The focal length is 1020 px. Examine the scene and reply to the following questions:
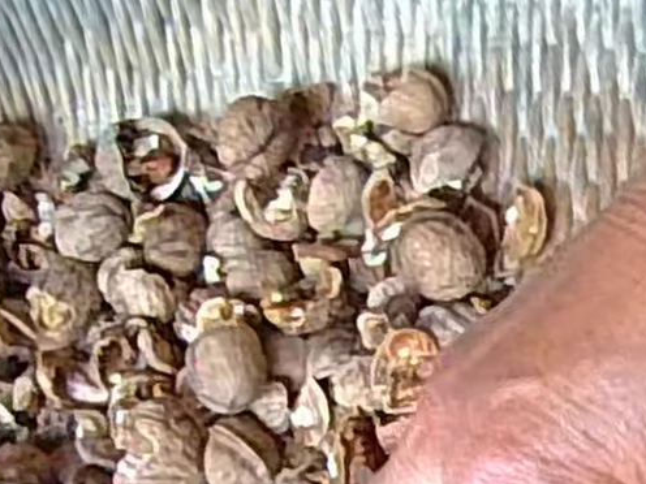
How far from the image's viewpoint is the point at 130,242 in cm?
42.6

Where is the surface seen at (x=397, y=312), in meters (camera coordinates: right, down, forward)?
(0.027, 0.026, 0.369)

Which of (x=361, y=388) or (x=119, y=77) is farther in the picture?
(x=119, y=77)

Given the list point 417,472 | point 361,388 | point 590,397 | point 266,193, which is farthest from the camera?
point 266,193

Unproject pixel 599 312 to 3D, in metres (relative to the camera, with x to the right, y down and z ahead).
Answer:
(0.058, 0.015, 0.216)

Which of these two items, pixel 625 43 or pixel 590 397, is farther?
pixel 625 43

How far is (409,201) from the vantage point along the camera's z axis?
386mm

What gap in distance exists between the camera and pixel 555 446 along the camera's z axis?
20.9cm

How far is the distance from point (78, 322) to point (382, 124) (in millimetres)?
150

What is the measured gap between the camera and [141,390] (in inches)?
15.29

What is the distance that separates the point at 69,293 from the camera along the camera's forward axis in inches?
16.49

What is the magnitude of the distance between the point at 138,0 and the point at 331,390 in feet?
0.63

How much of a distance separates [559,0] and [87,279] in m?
0.22

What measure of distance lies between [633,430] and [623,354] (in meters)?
0.01

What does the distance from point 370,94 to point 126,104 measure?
0.14 meters

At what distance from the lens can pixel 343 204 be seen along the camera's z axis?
15.32 inches

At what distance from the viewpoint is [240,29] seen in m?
0.43

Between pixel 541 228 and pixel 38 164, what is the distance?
23.9cm

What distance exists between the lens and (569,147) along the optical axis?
385 millimetres

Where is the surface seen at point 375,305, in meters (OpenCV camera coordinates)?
(0.019, 0.023, 0.373)

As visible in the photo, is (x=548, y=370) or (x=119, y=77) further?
(x=119, y=77)

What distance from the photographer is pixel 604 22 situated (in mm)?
379

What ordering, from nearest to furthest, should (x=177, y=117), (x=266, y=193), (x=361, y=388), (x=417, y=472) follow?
(x=417, y=472)
(x=361, y=388)
(x=266, y=193)
(x=177, y=117)
